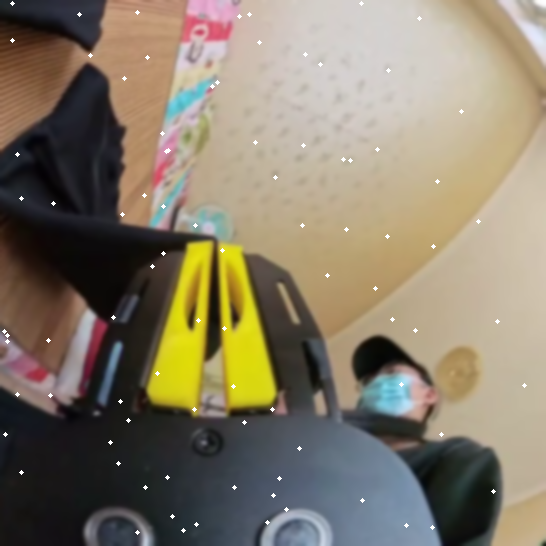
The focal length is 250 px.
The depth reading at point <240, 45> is 1.004 m.
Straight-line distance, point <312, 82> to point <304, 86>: 0.059 m.
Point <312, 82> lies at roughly 1.168 m from the camera.
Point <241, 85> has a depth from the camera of 1.192 m.
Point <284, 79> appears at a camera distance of 1.160 m.
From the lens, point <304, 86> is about 1.191 m away.
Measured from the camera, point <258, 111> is 1.317 m away.
